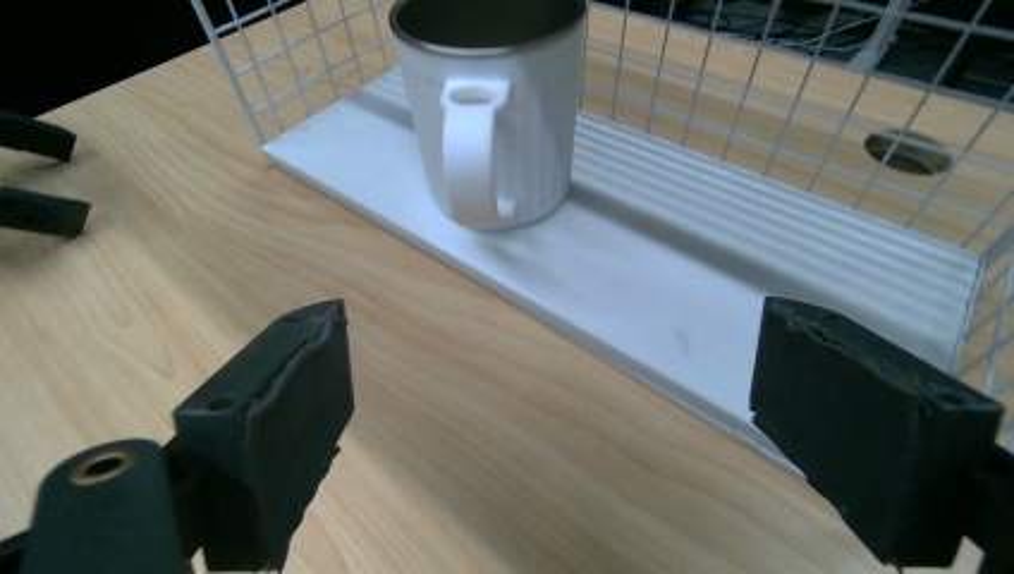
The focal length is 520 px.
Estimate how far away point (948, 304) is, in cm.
24.1
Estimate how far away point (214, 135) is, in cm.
38.1
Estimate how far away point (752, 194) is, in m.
0.294
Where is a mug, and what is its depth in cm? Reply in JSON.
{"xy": [491, 53], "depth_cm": 20.2}
